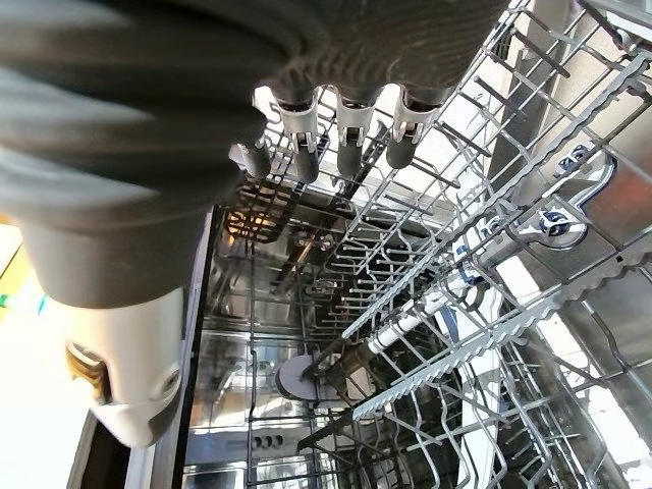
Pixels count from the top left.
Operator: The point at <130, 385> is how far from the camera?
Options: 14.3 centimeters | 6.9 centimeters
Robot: 6.9 centimeters
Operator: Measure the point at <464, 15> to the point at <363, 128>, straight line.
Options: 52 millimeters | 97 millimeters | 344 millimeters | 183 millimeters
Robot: 97 millimeters
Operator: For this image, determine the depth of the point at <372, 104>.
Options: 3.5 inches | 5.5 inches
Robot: 5.5 inches
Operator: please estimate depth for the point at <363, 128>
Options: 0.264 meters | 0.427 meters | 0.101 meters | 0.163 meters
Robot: 0.163 meters
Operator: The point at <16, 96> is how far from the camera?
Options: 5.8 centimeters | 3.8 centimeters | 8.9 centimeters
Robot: 3.8 centimeters
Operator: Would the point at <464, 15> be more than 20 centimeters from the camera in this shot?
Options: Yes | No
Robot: No
